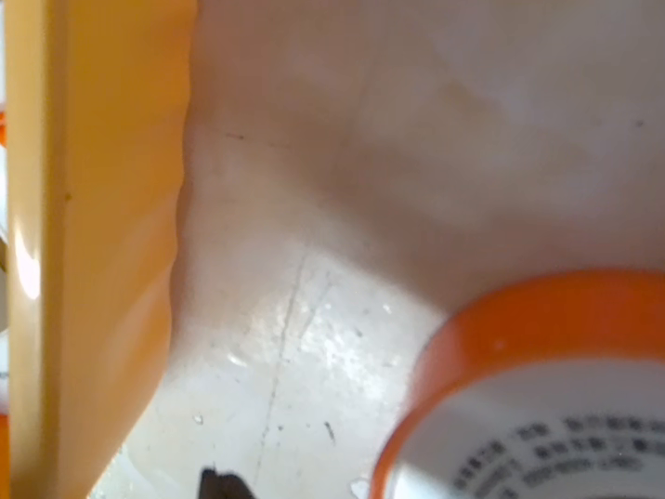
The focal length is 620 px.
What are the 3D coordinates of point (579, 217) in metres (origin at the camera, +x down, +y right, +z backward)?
(-0.006, 0.035, -0.117)

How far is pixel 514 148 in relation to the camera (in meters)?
0.12

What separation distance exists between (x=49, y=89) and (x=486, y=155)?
0.242ft

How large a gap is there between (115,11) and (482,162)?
0.215 feet

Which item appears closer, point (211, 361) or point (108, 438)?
point (108, 438)

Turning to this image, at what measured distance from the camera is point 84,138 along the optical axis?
0.08 meters

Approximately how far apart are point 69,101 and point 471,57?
6.7cm

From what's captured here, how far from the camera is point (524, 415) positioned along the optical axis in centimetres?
10.4

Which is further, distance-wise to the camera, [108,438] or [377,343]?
[377,343]

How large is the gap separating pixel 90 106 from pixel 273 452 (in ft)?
0.31

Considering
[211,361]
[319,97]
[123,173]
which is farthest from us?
[211,361]

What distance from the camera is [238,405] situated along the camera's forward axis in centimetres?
14.9

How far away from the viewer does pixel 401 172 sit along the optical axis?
12.0 cm

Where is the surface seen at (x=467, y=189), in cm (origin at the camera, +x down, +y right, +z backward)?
(-1.0, 2.0, -11.9)

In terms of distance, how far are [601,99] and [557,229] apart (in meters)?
0.02

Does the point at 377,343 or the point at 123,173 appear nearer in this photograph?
the point at 123,173

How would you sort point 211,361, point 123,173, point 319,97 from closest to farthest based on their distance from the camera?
point 123,173 < point 319,97 < point 211,361

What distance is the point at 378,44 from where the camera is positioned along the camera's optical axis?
11.3cm

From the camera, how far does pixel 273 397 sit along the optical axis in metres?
0.14

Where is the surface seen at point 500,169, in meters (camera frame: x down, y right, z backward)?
(-0.013, 0.025, -0.117)

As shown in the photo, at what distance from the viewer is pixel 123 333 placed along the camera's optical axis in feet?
0.35

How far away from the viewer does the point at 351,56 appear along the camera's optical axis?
115 millimetres
